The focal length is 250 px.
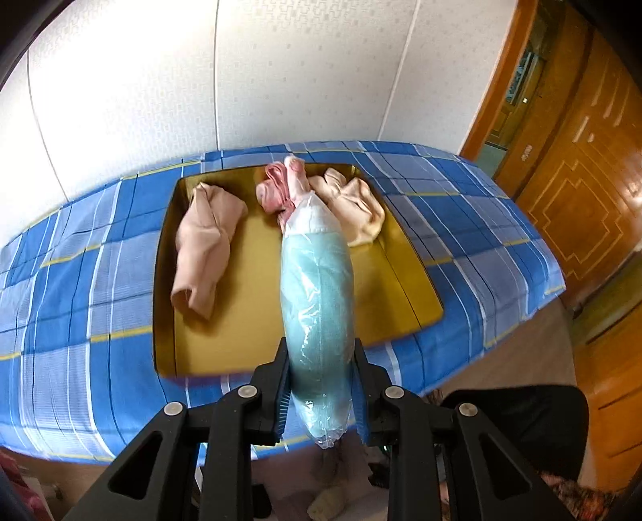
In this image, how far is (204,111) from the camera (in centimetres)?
36.4

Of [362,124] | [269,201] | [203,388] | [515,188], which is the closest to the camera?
[203,388]

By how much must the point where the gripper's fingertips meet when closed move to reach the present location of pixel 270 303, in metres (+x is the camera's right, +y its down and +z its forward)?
(-0.054, -0.004, 0.141)

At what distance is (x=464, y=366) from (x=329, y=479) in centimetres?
34.1

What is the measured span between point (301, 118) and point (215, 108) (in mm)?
191

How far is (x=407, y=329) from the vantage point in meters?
0.275

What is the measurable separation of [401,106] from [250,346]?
0.648 m

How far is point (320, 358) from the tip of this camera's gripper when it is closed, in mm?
39

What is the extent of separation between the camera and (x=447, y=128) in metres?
0.605

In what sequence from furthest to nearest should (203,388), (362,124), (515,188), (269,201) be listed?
(515,188), (362,124), (269,201), (203,388)

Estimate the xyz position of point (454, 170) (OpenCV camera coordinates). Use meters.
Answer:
(0.377, -0.295, 0.569)

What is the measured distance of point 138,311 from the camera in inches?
9.19

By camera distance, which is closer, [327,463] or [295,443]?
[295,443]

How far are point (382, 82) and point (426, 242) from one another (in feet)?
1.349

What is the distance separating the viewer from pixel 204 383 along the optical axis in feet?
0.681

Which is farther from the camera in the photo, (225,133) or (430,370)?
(225,133)

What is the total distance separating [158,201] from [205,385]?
312mm

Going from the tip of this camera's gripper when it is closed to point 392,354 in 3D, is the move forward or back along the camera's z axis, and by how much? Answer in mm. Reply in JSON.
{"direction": "forward", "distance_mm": 126}

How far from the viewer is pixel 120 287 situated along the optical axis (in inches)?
9.58

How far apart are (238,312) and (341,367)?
7.54 inches

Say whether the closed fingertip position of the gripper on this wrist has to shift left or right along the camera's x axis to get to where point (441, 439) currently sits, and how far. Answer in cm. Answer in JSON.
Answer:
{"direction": "right", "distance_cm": 4.0}

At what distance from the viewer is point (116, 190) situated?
0.327 m

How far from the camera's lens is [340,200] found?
1.058 ft

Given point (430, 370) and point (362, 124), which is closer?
point (430, 370)

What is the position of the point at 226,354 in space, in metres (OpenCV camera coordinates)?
(-0.095, 0.080, 0.231)

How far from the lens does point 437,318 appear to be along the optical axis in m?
0.241

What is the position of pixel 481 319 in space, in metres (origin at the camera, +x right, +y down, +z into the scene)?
(0.243, 0.064, 0.308)
